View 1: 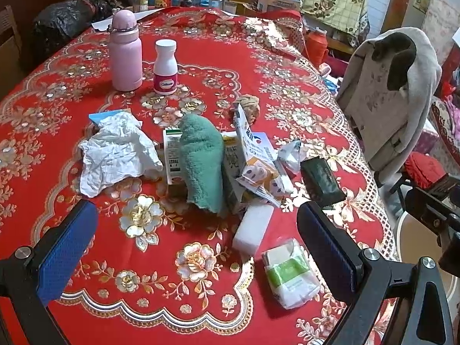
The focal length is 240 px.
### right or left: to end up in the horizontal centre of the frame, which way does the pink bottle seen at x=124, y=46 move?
right

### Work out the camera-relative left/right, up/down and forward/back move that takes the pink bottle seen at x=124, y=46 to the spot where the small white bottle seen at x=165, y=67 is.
right 7.8 cm, down 3.8 cm, forward 2.9 cm

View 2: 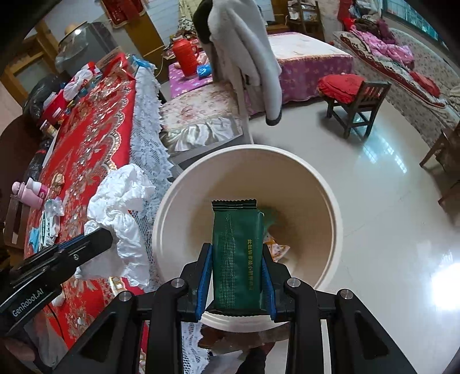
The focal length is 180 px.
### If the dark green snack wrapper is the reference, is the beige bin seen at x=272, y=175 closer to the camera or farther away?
farther

